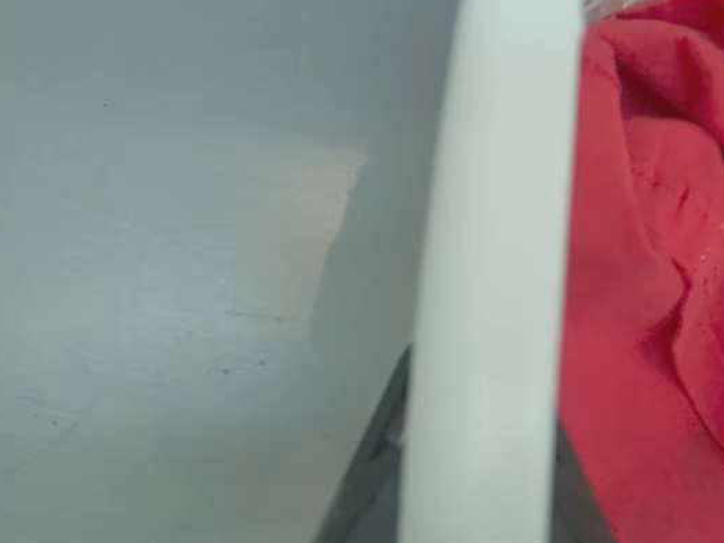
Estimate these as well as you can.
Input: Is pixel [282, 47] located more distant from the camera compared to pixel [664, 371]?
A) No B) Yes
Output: B)
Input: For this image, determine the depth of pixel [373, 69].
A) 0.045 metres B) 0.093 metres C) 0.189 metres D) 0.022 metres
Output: C)
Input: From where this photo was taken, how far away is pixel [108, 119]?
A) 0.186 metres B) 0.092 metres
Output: A)
